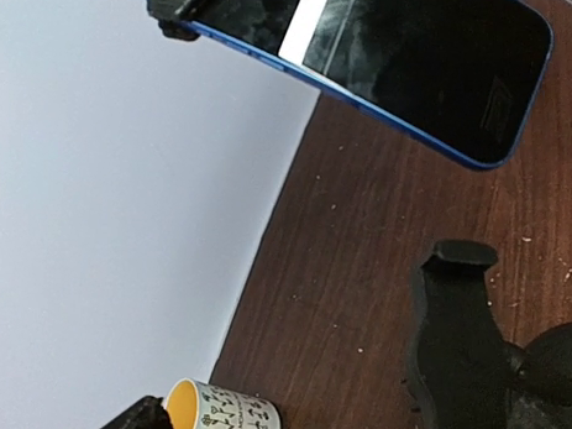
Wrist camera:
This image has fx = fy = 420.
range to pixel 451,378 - 4.4 in.
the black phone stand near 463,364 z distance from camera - 4.5 in.
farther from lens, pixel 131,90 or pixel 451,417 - Pixel 131,90.
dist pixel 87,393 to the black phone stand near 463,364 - 23.7 in.
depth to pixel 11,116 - 20.4 in.
